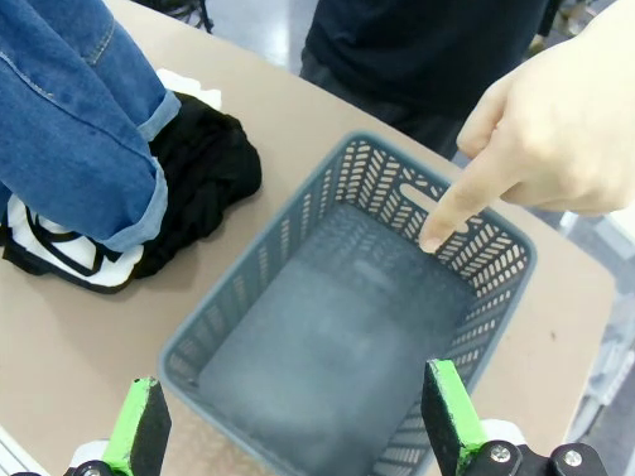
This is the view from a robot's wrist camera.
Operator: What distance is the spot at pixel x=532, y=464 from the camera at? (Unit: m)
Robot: about 0.090 meters
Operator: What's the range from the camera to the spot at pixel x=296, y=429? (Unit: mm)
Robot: about 432 millimeters
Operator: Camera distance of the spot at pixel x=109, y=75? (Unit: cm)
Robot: about 31.8 centimeters
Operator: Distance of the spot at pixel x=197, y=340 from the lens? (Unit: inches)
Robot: about 15.2 inches
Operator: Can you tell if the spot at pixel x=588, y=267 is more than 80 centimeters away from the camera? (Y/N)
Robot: N
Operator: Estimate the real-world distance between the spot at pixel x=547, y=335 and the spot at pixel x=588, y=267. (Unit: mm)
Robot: about 132 millimeters
